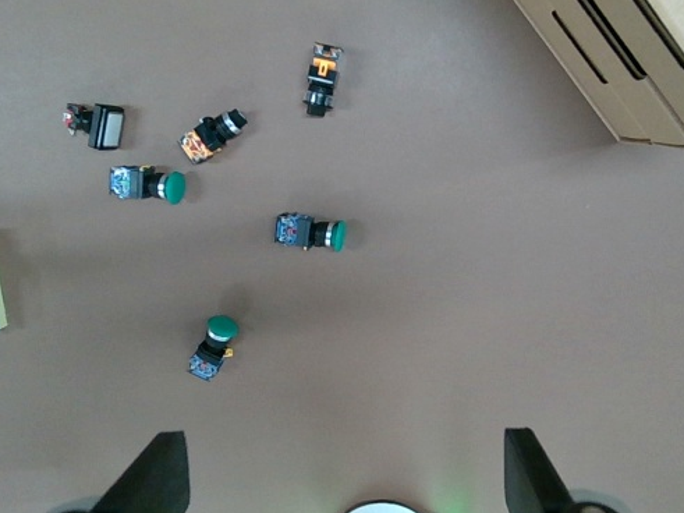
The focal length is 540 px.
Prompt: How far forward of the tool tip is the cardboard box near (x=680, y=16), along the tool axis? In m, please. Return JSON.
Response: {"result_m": 0.212}

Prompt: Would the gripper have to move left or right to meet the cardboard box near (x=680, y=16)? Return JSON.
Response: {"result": "right"}

